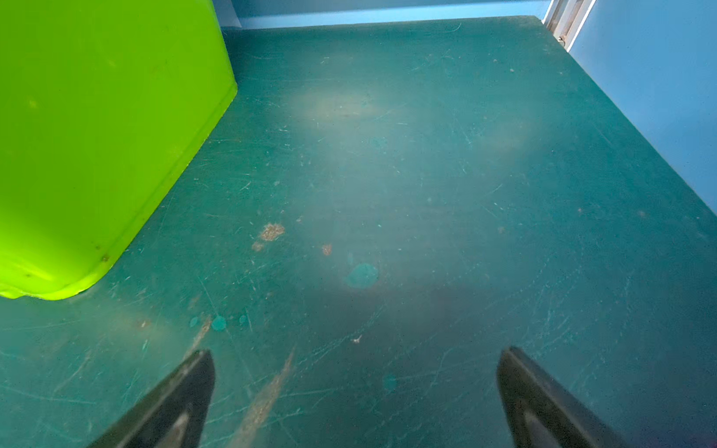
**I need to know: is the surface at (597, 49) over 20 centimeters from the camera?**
Yes

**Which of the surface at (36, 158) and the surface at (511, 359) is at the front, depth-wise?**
Going with the surface at (511, 359).

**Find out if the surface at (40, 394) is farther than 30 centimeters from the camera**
No

